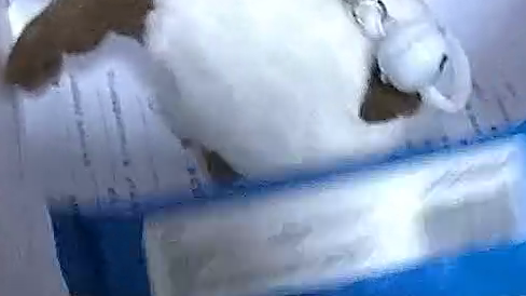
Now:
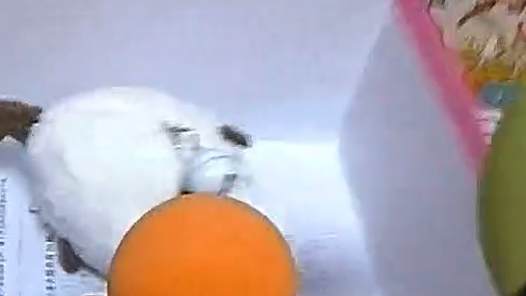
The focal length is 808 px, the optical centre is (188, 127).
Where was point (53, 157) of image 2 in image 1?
[185, 55]
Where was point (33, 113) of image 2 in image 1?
out of view
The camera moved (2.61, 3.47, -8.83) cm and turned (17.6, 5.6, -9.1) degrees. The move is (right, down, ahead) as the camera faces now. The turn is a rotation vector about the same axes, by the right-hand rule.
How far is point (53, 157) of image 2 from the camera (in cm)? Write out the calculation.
In image 1: (185, 55)
Lens distortion: small
Without the rotation = (185, 55) rotated by (-17.6, -5.6, 9.1) degrees = (96, 300)
Disparity in y = 300 − 157 = 143 px
Pixels from centre = 300 − 127 = 173 px
Depth = (focal length × move down − pixels from centre × move ahead) ÷ disparity = (808 × 3.47 − 173 × (-8.83)) ÷ 143 = (2803.76 − (-1527.59)) ÷ 143 = 4331.35 ÷ 143 = 30.3 cm
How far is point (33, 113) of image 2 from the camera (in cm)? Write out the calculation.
In image 1: out of view, so can't triangulate
Depth by eye ≈ 31.5 cm
